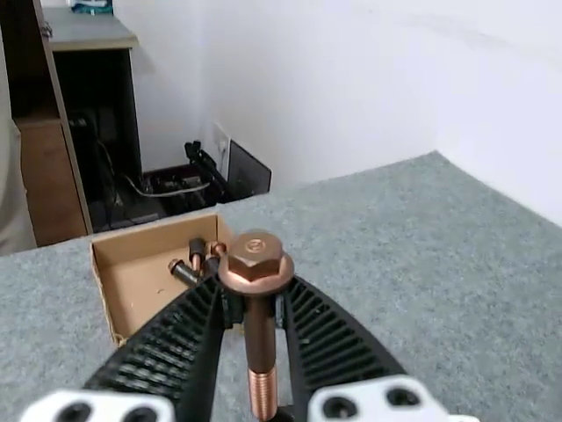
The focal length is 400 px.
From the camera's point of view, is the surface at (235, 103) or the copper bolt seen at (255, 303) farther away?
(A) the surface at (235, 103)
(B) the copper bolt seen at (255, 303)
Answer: A
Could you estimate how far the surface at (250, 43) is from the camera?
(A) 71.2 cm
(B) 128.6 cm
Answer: B
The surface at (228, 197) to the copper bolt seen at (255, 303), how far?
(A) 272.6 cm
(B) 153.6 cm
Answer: B
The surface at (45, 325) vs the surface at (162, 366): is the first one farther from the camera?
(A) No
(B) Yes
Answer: B
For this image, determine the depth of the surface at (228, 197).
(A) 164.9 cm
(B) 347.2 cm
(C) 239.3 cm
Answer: A
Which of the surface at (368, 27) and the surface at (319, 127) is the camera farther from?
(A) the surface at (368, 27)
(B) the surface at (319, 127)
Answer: B
